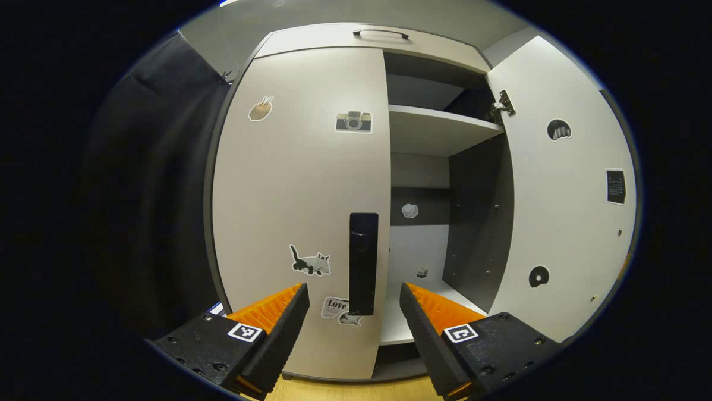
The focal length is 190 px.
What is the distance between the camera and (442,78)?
1.034ft

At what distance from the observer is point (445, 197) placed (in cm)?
54.0

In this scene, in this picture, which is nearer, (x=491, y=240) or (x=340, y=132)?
(x=340, y=132)

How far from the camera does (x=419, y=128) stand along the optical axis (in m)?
0.329

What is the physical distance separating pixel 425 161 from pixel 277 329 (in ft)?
1.868

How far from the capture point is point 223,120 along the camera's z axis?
22.2 centimetres

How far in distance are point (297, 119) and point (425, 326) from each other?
278 mm

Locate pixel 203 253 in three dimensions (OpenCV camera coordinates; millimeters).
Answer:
(-628, 244, 568)

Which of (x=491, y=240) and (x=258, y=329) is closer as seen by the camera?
(x=258, y=329)

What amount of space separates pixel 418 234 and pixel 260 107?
53.2cm

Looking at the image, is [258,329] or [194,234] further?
[194,234]

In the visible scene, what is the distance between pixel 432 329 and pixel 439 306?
30mm

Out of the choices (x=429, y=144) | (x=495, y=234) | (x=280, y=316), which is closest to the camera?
(x=280, y=316)

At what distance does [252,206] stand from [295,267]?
10.7 cm

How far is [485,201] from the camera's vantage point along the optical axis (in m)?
0.357

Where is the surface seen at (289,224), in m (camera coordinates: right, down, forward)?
(-0.083, 0.034, 0.226)

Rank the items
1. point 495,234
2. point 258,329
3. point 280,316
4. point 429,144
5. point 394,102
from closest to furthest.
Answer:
point 258,329 → point 280,316 → point 495,234 → point 429,144 → point 394,102

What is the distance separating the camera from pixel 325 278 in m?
0.227

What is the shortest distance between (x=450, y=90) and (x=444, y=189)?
1.095ft

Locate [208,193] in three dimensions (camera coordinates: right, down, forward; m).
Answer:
(-0.216, -0.013, 0.217)

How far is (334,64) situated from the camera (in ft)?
0.763

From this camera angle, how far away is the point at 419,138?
39.1 centimetres

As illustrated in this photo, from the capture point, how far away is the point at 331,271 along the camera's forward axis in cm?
22.7
